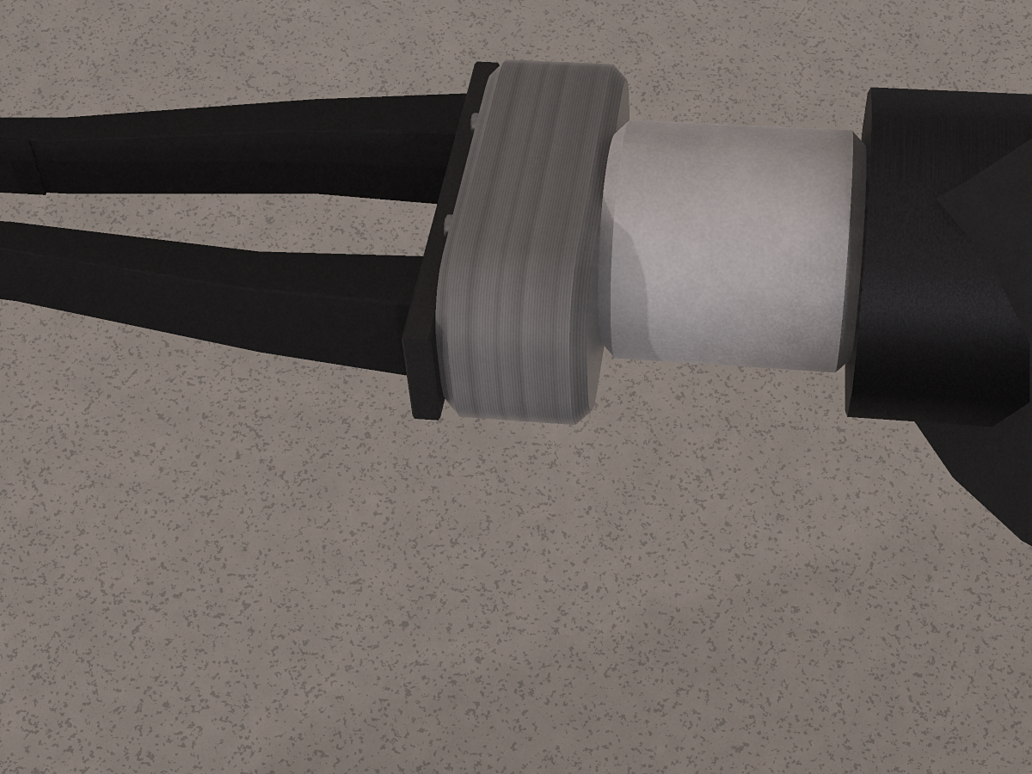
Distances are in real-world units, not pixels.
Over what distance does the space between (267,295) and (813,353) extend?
0.375 ft

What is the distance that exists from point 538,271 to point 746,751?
131.5cm

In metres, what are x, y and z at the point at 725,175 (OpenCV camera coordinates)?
(0.043, -0.043, 0.370)

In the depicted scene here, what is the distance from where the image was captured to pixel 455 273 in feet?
1.185

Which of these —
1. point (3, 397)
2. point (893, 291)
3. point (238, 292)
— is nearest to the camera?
point (893, 291)

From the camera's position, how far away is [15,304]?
189.4cm

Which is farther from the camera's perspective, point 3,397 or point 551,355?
point 3,397

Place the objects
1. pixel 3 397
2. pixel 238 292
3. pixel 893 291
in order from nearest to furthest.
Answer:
pixel 893 291
pixel 238 292
pixel 3 397

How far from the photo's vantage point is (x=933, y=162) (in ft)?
1.169

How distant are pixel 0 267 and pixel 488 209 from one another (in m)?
0.110

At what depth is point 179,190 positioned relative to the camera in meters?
0.427

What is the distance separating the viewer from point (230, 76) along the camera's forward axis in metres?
2.077

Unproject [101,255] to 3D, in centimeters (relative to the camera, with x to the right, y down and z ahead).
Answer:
(-8.8, -2.8, 38.8)

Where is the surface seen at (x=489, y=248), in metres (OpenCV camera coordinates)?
(-0.005, -0.028, 0.364)

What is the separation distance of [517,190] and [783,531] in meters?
1.399

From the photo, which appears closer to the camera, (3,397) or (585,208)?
(585,208)

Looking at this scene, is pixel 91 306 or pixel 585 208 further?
pixel 91 306

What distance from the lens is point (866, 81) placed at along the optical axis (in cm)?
207.1

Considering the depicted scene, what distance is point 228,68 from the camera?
2085mm

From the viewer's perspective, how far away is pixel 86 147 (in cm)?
41.9

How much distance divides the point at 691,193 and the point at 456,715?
1309mm

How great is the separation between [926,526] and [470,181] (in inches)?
56.36

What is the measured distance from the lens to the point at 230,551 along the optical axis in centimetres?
172.7
